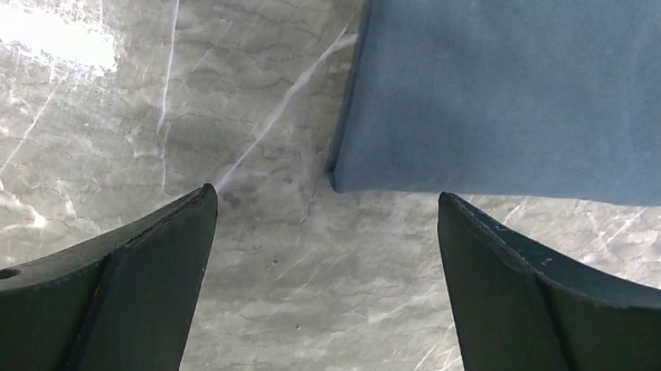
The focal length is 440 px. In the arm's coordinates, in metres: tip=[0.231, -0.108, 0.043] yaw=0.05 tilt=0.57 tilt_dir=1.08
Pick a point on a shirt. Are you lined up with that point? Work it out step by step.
Shirt: at (523, 45)
Going straight down, the gripper lands at: (302, 158)
Gap right in the picture ~ 0.097 m
Gap up in the picture ~ 0.043 m
Picture right, in the arm's axes = (cos(yaw), sin(yaw)) = (cos(0.05), sin(0.05)) = (0.999, 0.050)
Picture up, in the arm's axes = (-sin(yaw), cos(yaw)) = (-0.050, 0.999)
Move = gap right * picture right + gap up * picture up = 0.097 * (0.999, 0.050) + 0.043 * (-0.050, 0.999) = (0.095, 0.048) m
Goal = tip + move = (0.231, -0.108) + (0.095, 0.048) = (0.326, -0.060) m
Length of the move = sqrt(0.095**2 + 0.048**2) = 0.106 m
Lined up (within 0.02 m)? 0.106 >= 0.02, so no
